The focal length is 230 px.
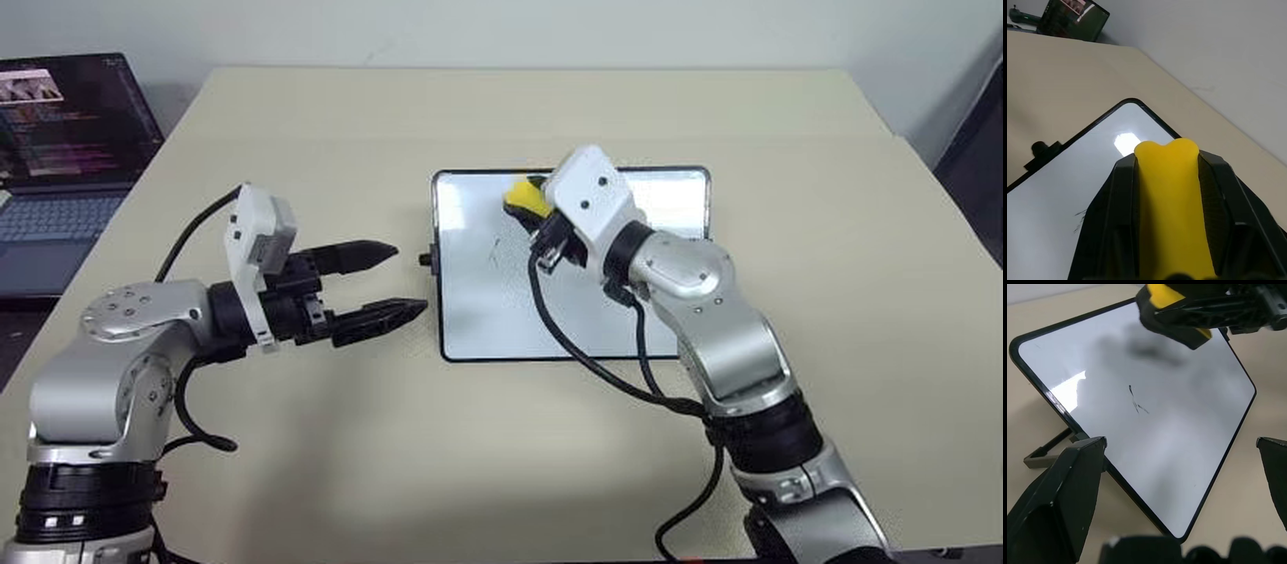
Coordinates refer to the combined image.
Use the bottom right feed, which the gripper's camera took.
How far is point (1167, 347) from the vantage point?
24.9 cm

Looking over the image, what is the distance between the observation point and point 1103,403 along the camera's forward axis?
18.3cm

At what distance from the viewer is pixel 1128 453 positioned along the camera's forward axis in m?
0.183

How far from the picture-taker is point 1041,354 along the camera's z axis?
16.6 centimetres

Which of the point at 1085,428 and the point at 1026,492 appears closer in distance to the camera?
the point at 1026,492

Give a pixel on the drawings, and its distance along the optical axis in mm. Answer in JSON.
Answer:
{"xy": [1135, 400], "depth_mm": 202}

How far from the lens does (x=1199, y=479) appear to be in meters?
0.223

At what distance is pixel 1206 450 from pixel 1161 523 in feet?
0.305

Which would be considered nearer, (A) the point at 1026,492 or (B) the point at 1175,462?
(A) the point at 1026,492

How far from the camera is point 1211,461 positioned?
0.790ft

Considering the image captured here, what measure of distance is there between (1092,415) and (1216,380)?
0.178 metres

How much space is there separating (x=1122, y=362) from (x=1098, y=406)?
2.04 inches

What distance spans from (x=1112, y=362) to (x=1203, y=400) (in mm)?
116

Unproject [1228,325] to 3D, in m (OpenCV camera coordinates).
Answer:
(0.060, -0.073, 0.168)

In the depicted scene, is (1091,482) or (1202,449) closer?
(1091,482)

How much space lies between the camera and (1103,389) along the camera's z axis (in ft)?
0.612

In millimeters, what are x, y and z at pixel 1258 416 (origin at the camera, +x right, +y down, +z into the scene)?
(159, -11, 322)

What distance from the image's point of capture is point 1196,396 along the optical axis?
0.257 m
